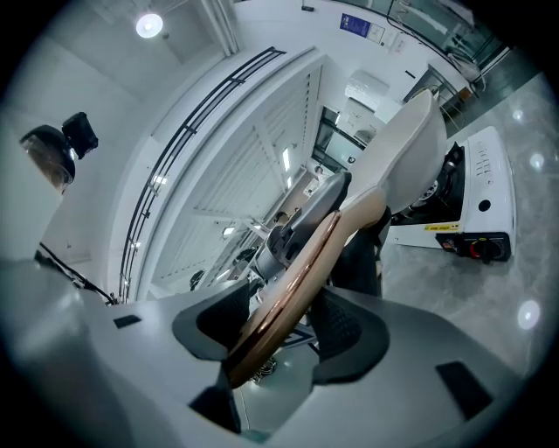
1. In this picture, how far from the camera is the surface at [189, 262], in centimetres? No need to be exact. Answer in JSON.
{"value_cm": 298}
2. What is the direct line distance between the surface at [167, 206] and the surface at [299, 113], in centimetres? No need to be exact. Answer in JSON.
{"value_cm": 344}
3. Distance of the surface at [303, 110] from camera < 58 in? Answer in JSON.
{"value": false}
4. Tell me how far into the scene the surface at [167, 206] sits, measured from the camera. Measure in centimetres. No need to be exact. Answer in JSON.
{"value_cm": 149}
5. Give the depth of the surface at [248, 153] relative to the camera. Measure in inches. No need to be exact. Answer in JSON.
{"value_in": 94}
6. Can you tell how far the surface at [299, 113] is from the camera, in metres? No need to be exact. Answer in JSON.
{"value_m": 2.77}
